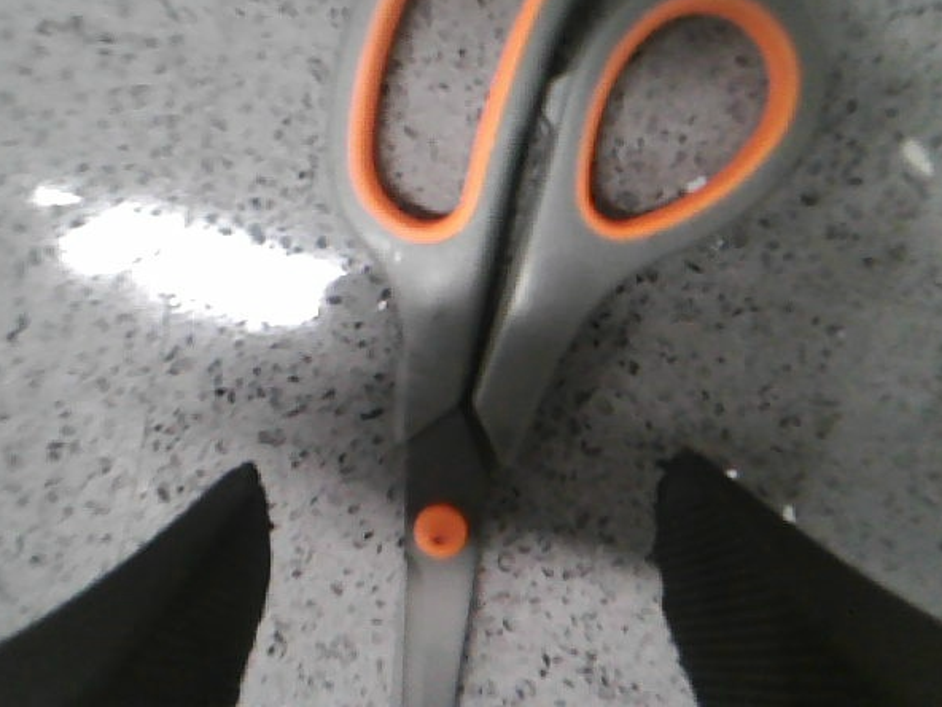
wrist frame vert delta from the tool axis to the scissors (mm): up: 13
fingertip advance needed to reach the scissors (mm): 34
